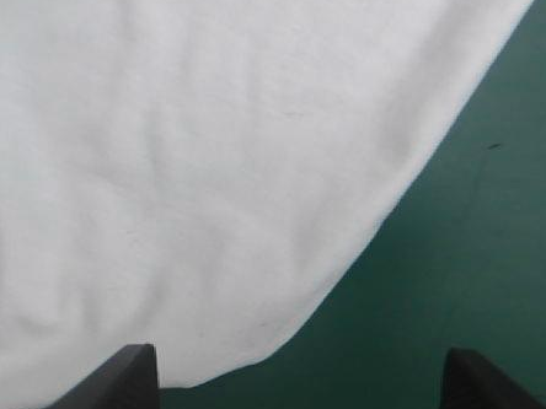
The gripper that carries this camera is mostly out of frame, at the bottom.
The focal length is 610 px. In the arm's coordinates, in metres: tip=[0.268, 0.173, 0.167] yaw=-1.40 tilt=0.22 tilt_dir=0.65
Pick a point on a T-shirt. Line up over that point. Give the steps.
T-shirt: pixel (148, 149)
Where the gripper would land: (320, 290)
Gap right in the image ≈ -0.056 m
Gap up in the image ≈ 0.044 m
Image right, in the arm's axes = (cos(yaw), sin(yaw)) = (cos(-1.40), sin(-1.40)) = (0.170, -0.985)
Image up, in the arm's axes = (-sin(yaw), cos(yaw)) = (0.985, 0.170)
Move = gap right · image right + gap up · image up = -0.056 · (0.170, -0.985) + 0.044 · (0.985, 0.170) = (0.034, 0.063) m
New position = tip + move = (0.268, 0.173) + (0.034, 0.063) = (0.302, 0.236) m
Distance to move = √(0.034² + 0.063²) = 0.072 m
Lined up already (within 0.02 m)? 0.072 ≥ 0.02, so no
